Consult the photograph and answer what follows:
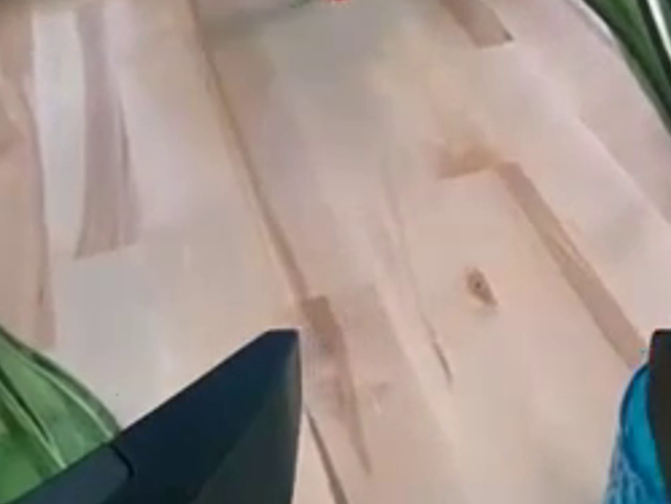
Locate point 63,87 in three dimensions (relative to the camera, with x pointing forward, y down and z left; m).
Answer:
(0.511, -0.094, 0.153)

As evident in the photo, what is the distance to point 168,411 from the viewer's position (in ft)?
0.273

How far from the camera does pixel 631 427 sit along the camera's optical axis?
0.735 feet

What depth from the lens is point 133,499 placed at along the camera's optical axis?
0.218 feet

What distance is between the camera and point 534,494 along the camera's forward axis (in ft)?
0.988

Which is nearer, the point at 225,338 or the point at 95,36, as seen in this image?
the point at 225,338

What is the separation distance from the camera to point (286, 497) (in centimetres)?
9.6

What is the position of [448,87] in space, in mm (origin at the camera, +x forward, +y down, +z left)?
(469, -89, -62)

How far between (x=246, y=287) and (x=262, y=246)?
0.96 inches

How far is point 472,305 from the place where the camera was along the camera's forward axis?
36.3 cm

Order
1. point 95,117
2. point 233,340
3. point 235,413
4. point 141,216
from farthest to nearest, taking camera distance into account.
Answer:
point 95,117 → point 141,216 → point 233,340 → point 235,413

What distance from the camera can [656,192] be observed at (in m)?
0.395

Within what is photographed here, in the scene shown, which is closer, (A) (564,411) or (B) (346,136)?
(A) (564,411)

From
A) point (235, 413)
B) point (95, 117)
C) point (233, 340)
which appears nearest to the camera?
point (235, 413)

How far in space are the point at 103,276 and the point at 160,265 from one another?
2.5 centimetres

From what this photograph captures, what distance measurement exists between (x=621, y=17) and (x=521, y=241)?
235mm

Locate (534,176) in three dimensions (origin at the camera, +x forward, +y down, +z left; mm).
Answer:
(413, -36, -96)

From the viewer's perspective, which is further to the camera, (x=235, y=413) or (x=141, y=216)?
(x=141, y=216)

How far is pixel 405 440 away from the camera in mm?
323

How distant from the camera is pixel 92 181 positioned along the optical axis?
0.448 m

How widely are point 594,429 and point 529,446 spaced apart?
0.025 m

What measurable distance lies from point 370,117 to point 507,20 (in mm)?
118

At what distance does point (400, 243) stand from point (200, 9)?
9.78 inches
